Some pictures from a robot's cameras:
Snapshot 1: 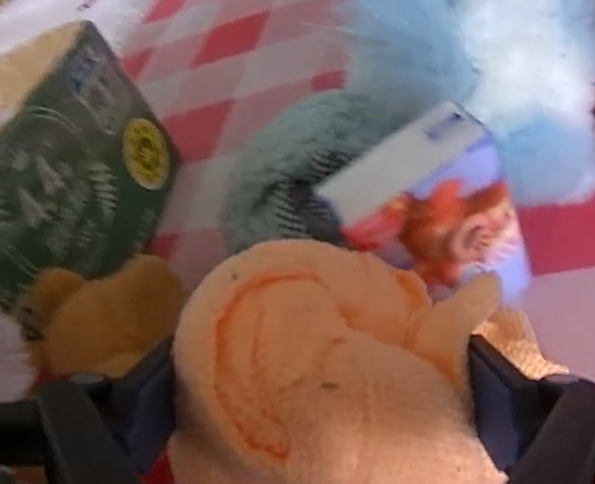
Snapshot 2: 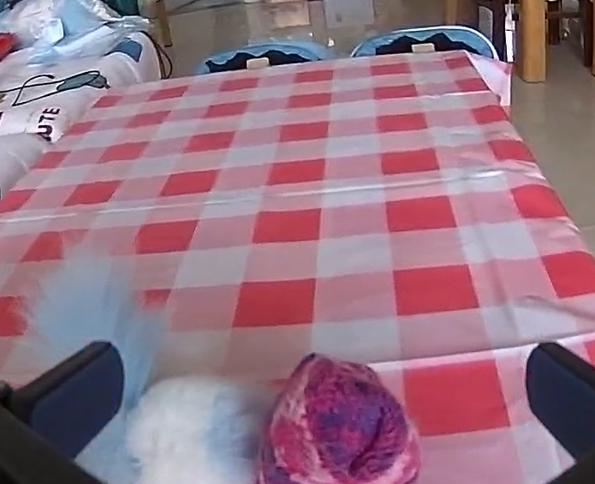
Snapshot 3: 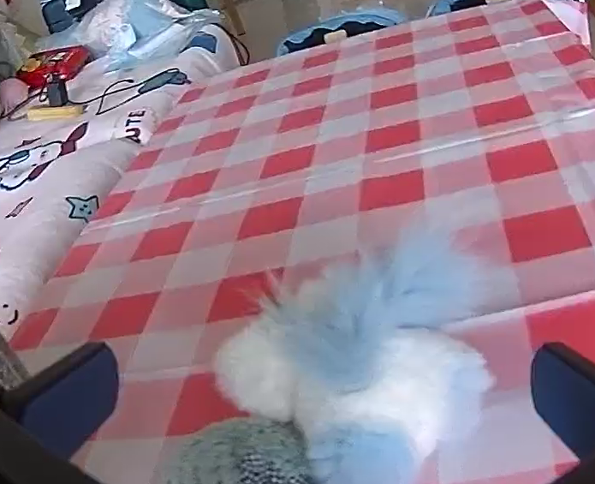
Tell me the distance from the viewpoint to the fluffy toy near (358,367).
It's roughly 25 centimetres from the lens.
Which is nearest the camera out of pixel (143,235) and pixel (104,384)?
Pixel (104,384), I think.
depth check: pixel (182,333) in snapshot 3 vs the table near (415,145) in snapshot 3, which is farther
The farther one is the table near (415,145) in snapshot 3.
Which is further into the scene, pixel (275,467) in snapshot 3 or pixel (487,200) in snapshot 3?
Pixel (487,200) in snapshot 3 is more distant.
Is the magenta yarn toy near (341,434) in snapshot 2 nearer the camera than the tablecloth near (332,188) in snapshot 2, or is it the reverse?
the magenta yarn toy
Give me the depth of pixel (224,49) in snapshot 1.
Pixel (224,49) in snapshot 1 sits about 43 centimetres away.
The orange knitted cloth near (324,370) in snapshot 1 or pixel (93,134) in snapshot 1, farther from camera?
Probably pixel (93,134) in snapshot 1.
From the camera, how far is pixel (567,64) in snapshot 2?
Roughly 210 centimetres from the viewpoint.
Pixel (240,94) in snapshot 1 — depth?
I'd say 38 centimetres.
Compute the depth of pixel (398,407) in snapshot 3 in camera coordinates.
It's about 25 centimetres away.
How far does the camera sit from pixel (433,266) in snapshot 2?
Looks like 44 centimetres.
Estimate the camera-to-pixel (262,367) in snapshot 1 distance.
Depth: 11 centimetres.
